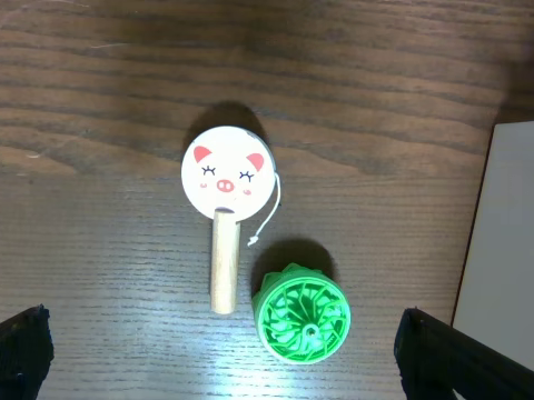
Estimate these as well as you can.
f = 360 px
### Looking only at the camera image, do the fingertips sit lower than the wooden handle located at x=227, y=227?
yes

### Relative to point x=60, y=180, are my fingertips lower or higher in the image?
lower

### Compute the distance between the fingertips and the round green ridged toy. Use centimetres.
10.8

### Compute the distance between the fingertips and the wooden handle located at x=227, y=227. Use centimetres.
9.8

